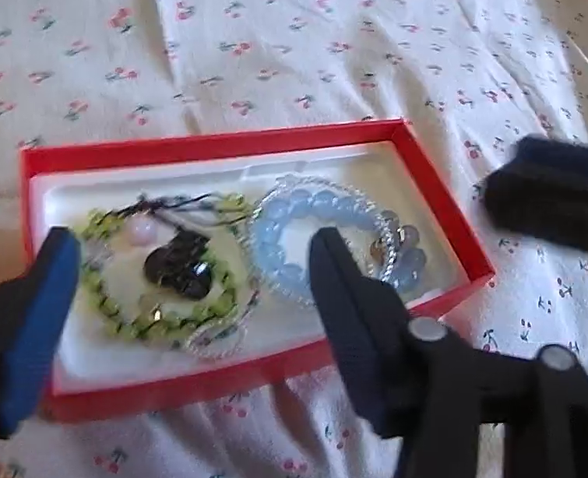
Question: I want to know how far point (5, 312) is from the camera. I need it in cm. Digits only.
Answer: 7.7

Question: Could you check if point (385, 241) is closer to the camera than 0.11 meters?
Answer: no

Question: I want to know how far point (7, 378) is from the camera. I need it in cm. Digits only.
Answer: 6.7

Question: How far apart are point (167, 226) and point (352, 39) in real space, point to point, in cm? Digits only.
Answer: 22.4

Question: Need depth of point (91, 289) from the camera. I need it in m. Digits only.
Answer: 0.154

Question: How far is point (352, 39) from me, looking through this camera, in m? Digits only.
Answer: 0.324

